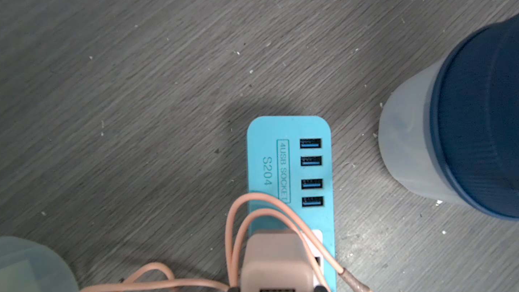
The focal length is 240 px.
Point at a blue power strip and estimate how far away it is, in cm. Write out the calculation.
Location: (289, 142)
Opposite edges: (248, 188), (332, 185)
Apparent size = sqrt((332 - 248)**2 + (188 - 185)**2) = 84 px
Actual size ~ 4.4 cm
Distance = focal length * actual size / apparent size = 240 * 4.4 / 84 = 12.6 cm
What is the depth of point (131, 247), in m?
0.146
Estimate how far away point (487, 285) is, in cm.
18.2
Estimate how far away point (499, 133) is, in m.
0.092
